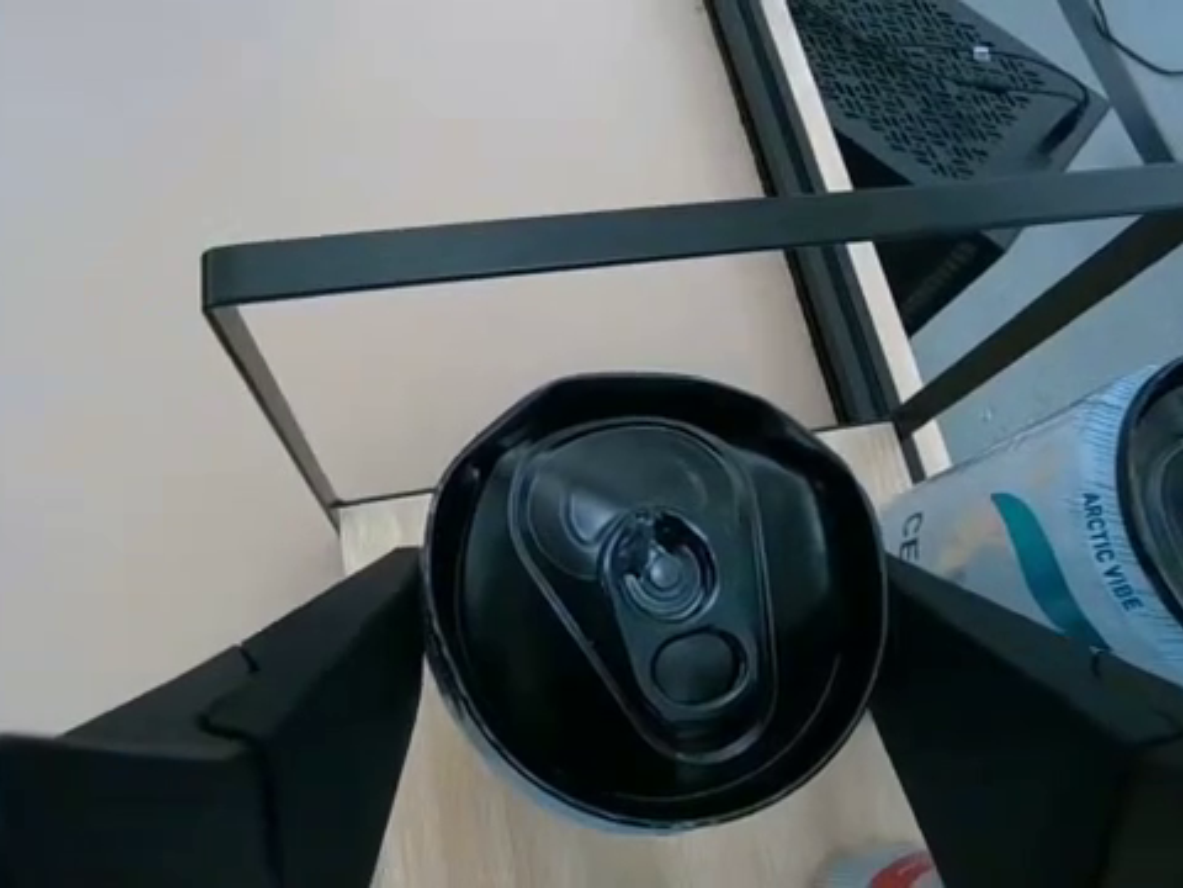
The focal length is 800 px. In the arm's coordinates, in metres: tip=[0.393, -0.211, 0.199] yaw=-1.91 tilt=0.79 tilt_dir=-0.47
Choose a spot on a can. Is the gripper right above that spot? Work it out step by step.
Can: at (651, 556)
Spot straight below the gripper: (638, 582)
Error right in the image ≈ -0.002 m
Error up in the image ≈ -0.002 m
Image right, in the arm's axes = (cos(yaw), sin(yaw)) = (cos(-1.91), sin(-1.91)) = (-0.333, -0.943)
Image up, in the arm's axes = (-sin(yaw), cos(yaw)) = (0.943, -0.333)
Move = error right × image right + error up × image up = -0.002 × (-0.333, -0.943) + (-0.002) × (0.943, -0.333) = (-0.001, 0.003) m
Goal = tip + move = (0.393, -0.211) + (-0.001, 0.003) = (0.392, -0.208) m
Distance to move = √((-0.001)² + 0.003²) = 0.003 m
Lined up (within 0.02 m)? 0.003 < 0.02, so yes
